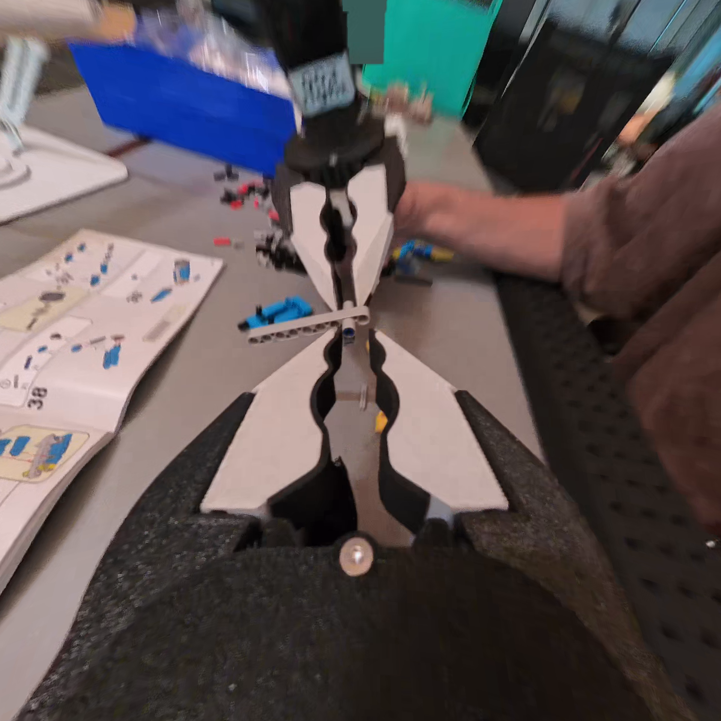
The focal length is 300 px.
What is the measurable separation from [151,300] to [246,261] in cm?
10.0

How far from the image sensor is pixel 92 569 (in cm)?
14.0

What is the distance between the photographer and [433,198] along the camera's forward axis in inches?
12.37

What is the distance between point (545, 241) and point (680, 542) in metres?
0.288

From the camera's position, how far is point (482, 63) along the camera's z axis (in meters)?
2.498

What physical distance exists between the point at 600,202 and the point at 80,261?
0.499m

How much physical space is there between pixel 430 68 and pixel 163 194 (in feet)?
3.871

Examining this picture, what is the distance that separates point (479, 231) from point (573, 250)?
108 millimetres

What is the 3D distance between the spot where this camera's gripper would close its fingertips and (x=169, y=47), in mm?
550

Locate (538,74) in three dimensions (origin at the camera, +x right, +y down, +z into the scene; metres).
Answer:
(0.644, -1.034, 1.094)

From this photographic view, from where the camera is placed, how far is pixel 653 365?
11.56 inches

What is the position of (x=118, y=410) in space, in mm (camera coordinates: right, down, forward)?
(-144, 30, 180)

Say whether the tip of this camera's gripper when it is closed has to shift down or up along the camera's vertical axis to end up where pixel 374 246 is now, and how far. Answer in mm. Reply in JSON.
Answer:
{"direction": "up", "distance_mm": 52}

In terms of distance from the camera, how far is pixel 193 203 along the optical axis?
356 millimetres

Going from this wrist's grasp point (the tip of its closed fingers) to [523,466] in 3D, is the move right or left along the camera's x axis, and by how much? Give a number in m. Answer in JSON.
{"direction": "right", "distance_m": 0.039}

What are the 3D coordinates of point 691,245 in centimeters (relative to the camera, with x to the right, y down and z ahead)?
(30.3, -10.5, 27.7)

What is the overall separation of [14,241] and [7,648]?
0.964ft

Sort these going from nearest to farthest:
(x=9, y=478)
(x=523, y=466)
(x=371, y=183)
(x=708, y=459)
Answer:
(x=523, y=466)
(x=9, y=478)
(x=371, y=183)
(x=708, y=459)

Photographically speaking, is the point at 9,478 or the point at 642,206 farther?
the point at 642,206

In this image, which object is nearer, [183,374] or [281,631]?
[281,631]

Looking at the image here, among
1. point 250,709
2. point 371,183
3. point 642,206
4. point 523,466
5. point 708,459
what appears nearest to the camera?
point 250,709

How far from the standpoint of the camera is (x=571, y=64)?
1034 mm

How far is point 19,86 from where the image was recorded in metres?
0.292

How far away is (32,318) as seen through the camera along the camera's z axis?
200 mm

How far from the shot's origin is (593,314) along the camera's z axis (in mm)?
407

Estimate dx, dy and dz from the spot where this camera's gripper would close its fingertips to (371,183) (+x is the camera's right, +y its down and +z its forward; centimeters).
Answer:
(0.7, -9.9, 4.1)

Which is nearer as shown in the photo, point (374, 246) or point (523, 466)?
point (523, 466)
